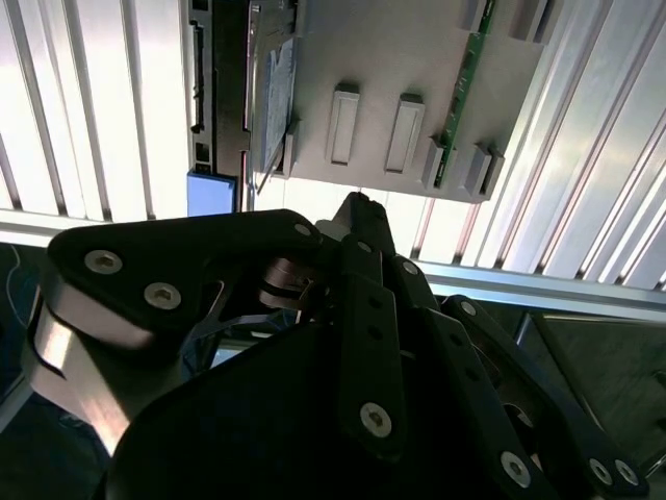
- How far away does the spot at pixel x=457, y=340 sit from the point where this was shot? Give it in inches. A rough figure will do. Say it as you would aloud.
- four inches
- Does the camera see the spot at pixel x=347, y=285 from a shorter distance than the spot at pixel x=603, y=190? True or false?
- true
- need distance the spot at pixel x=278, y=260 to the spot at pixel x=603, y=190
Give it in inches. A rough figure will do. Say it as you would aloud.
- thirteen inches
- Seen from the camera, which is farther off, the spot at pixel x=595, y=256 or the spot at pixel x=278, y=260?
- the spot at pixel x=595, y=256
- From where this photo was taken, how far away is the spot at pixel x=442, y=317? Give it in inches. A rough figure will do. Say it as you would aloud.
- four inches
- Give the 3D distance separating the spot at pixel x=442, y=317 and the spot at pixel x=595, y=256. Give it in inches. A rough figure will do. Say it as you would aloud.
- thirteen inches
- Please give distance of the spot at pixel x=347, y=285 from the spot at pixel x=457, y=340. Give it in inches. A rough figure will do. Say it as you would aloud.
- one inch
